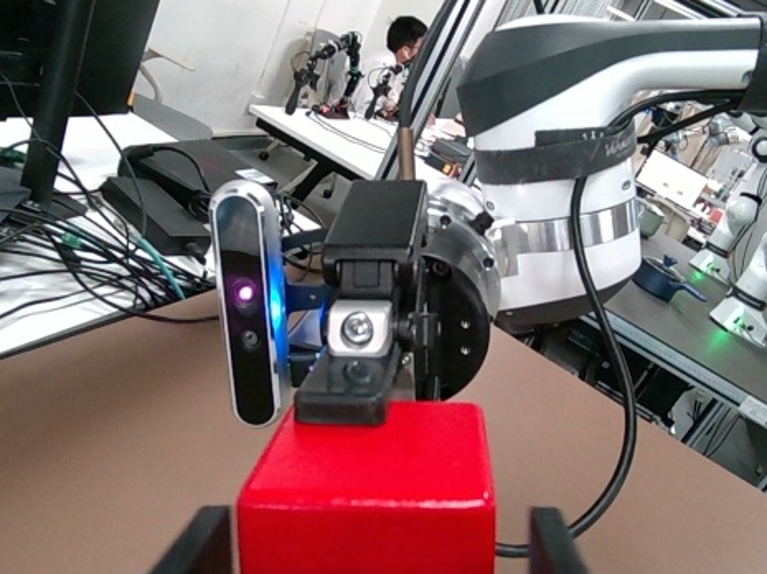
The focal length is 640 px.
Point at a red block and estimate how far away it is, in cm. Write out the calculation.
Position in the image: (367, 525)
Opposite edges: (238, 540), (494, 540)
Size in pixels = 494 − 238 = 256 px
Actual size ≈ 5.5 cm
Depth = focal length × actual size / size in pixels = 640 × 5.5 / 256 = 13.8 cm
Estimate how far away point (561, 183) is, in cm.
37.2
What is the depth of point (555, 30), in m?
0.357
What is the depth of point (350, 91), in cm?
263.4
